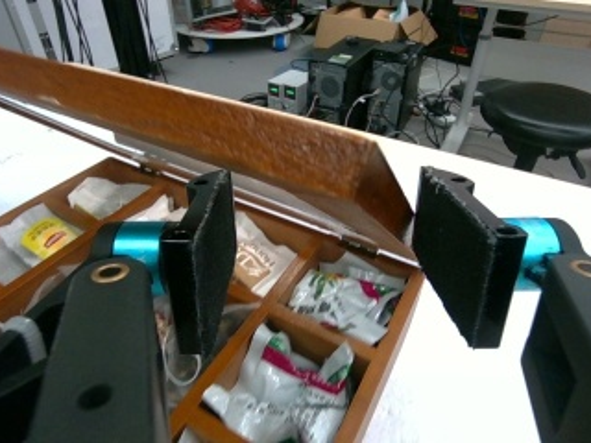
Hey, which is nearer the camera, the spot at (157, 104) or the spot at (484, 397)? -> The spot at (157, 104)
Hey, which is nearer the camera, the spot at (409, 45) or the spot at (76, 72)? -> The spot at (76, 72)
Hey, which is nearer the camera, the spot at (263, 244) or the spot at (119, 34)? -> The spot at (263, 244)
